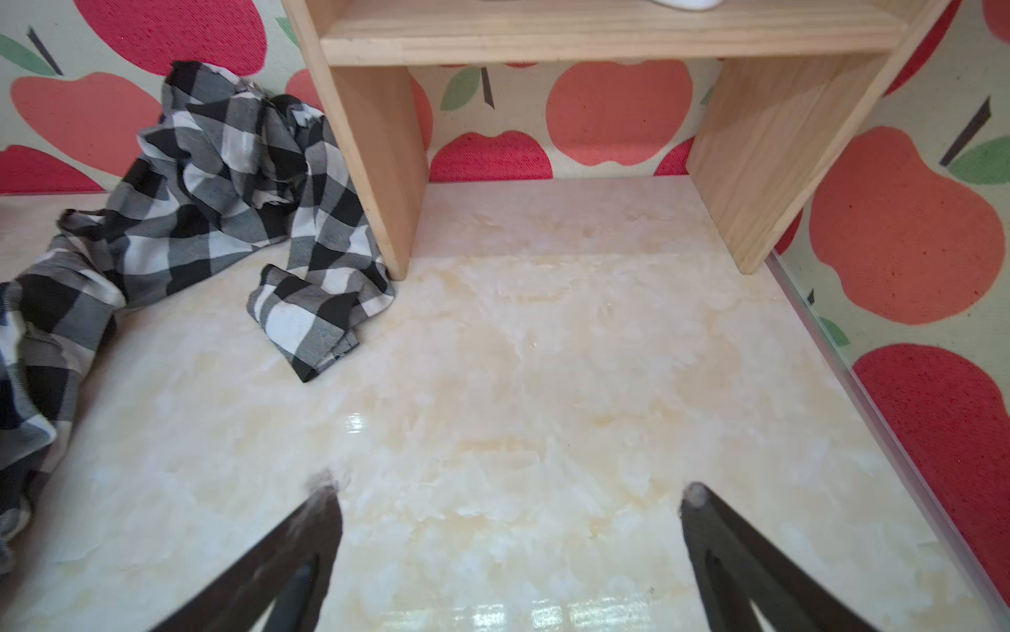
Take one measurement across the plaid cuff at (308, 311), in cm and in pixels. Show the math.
Physical span: about 12.0 cm
Edge pixels: (272, 265), (342, 355)
Apparent span = sqrt((342 - 272)^2 + (355 - 265)^2) = 114 px
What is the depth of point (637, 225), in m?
0.47
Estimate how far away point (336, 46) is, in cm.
23.5
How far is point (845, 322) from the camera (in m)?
0.38
